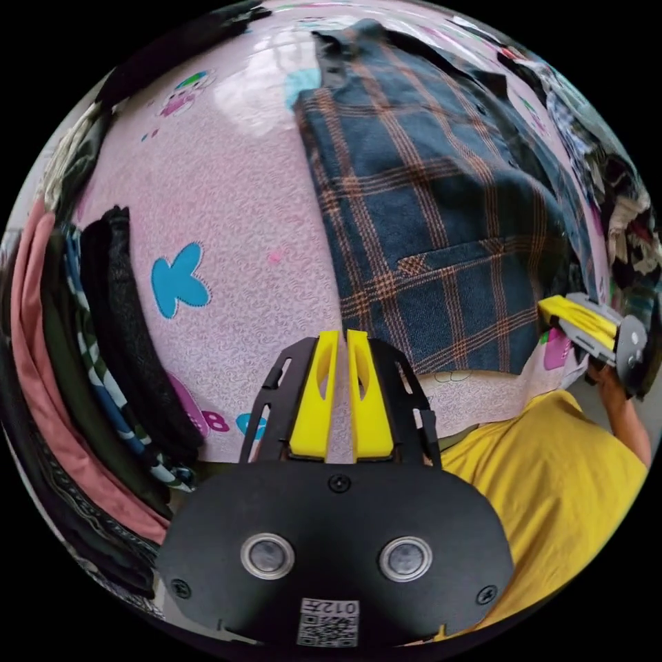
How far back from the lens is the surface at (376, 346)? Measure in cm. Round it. It's roughly 11 cm from the lens.
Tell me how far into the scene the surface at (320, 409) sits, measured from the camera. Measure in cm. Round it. I'd estimate 8 cm.
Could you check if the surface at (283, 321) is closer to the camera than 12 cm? no
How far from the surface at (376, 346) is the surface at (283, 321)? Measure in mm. Just about 100 mm.
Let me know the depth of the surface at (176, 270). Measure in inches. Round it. Looks like 6 in.
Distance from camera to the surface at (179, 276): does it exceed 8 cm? yes
